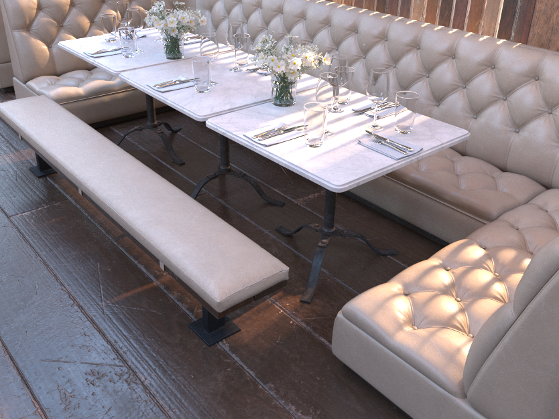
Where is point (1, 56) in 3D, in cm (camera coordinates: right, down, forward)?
(-218, -120, 458)

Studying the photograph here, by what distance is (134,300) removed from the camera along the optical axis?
2496mm

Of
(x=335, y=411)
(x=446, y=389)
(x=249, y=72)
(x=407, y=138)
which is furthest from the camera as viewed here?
(x=249, y=72)

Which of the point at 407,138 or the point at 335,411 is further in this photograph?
the point at 407,138

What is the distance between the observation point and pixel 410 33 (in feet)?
11.0

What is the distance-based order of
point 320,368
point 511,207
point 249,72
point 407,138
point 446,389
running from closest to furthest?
point 446,389
point 320,368
point 407,138
point 511,207
point 249,72

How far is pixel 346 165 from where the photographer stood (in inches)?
83.7

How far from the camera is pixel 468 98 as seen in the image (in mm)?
3105

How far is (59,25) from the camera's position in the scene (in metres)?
4.21

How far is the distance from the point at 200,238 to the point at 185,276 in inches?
7.7

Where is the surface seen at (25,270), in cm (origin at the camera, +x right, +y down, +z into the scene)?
(-114, 28, 266)

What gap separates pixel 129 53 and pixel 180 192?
3.88 feet

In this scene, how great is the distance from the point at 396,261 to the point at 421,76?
1150mm

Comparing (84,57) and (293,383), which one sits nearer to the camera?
(293,383)

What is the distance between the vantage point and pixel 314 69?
3914mm

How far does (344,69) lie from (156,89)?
92 centimetres

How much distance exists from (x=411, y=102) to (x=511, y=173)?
36.6 inches

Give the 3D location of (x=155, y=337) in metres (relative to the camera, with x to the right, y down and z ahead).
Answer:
(-0.48, 0.49, 2.31)

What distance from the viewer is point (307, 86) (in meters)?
2.91

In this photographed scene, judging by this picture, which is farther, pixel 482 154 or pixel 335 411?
pixel 482 154

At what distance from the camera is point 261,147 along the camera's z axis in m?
2.25

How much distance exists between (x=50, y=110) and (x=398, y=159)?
2098 millimetres

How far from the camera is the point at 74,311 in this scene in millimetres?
2428
